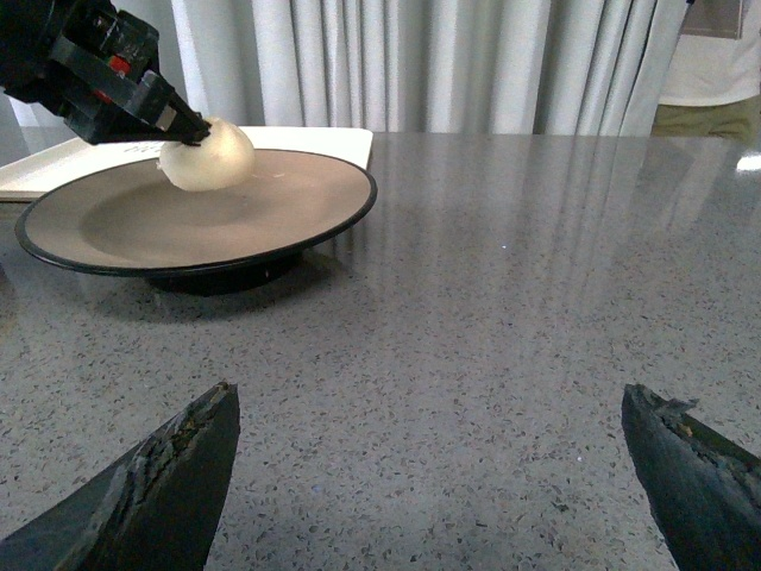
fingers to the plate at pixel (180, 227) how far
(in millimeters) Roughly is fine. 317 millimetres
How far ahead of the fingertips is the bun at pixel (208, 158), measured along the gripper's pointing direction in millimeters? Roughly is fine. 267 millimetres
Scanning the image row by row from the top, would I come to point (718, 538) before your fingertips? no
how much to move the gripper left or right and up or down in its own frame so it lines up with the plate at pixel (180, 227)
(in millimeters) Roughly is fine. left 164 millimetres, down 70 millimetres
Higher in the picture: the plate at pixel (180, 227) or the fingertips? the plate at pixel (180, 227)
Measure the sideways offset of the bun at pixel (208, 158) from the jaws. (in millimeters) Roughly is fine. left 133 millimetres
